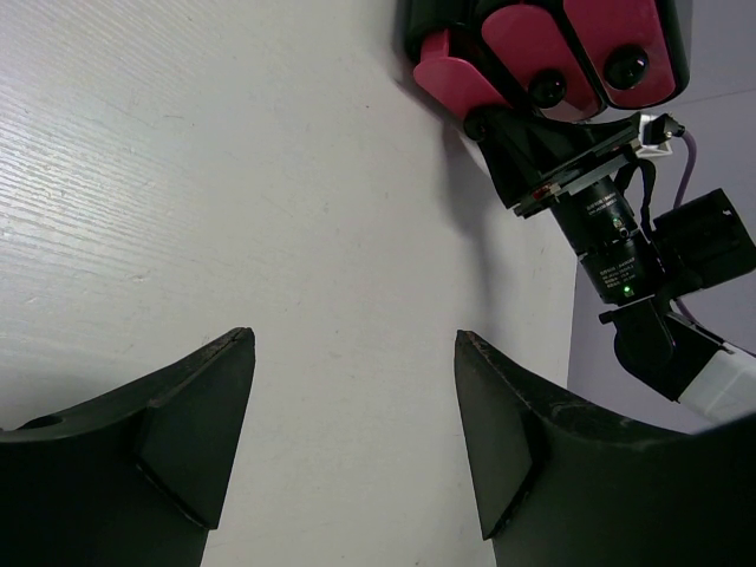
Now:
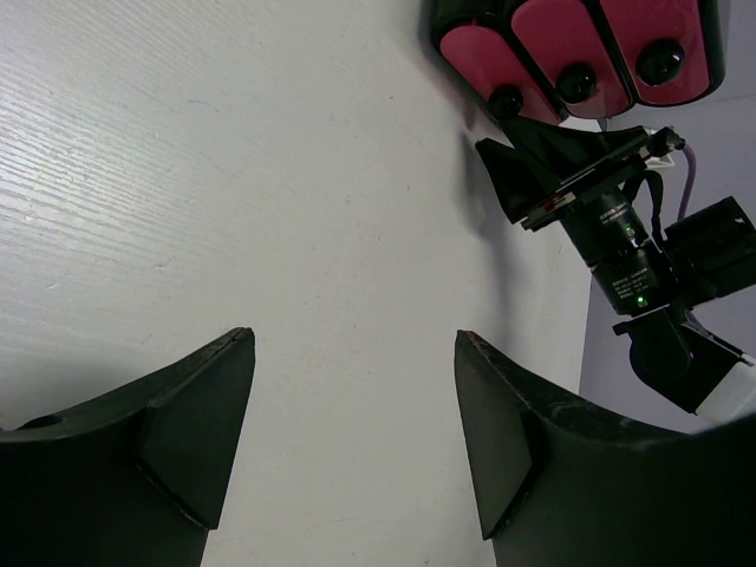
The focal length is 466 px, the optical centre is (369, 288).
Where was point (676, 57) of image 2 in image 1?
[640, 62]
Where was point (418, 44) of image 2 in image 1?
[393, 54]
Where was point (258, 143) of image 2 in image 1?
[234, 155]
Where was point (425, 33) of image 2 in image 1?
[399, 44]
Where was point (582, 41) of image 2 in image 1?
[551, 49]
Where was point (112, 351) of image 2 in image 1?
[93, 362]
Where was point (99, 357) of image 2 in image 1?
[80, 368]
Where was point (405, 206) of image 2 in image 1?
[385, 212]
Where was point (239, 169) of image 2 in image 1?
[216, 181]
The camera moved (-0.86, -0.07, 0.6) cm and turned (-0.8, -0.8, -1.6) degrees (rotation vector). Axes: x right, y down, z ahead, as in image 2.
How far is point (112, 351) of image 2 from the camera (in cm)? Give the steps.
In image 1: (93, 362)
Lens distortion: small
With the camera's turn undone = (93, 362) rotated by (0.8, 0.8, 1.6) degrees = (100, 347)
Shift in x = 100 - 112 = -12 px
Pixels from centre = 100 - 369 = -269 px
Depth = (focal length * move right - pixels from centre * move ahead) / shift = (466 * (-0.86) - (-269) * 0.6) / (-12) = (-400.76 - (-161.4)) / (-12) = -239.36 / (-12) = 19.9 cm
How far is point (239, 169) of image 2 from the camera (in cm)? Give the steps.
In image 1: (216, 181)
Lens distortion: small
With the camera's turn undone = (216, 181) rotated by (0.8, 0.8, 1.6) degrees = (226, 170)
Shift in x = 226 - 239 = -13 px
Pixels from centre = 226 - 369 = -143 px
Depth = (focal length * move right - pixels from centre * move ahead) / shift = (466 * (-0.86) - (-143) * 0.6) / (-13) = (-400.76 - (-85.8)) / (-13) = -314.96 / (-13) = 24.2 cm
